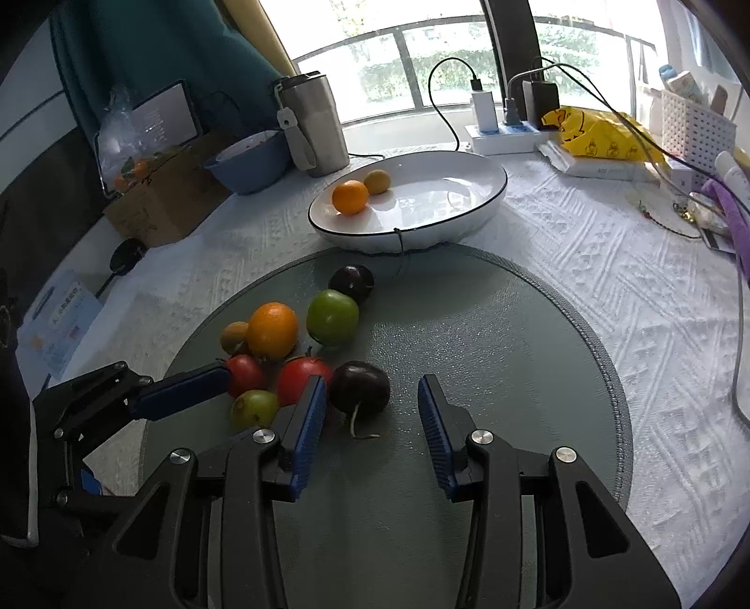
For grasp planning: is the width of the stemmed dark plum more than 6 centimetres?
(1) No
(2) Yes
1

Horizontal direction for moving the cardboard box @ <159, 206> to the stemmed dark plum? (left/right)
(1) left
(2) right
2

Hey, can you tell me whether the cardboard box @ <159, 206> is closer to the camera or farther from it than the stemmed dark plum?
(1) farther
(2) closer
1

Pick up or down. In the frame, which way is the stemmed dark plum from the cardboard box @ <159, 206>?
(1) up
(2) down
2

